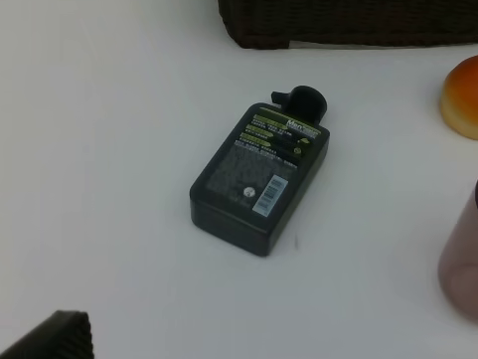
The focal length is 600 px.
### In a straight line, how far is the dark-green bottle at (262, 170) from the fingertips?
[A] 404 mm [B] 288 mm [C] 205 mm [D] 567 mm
B

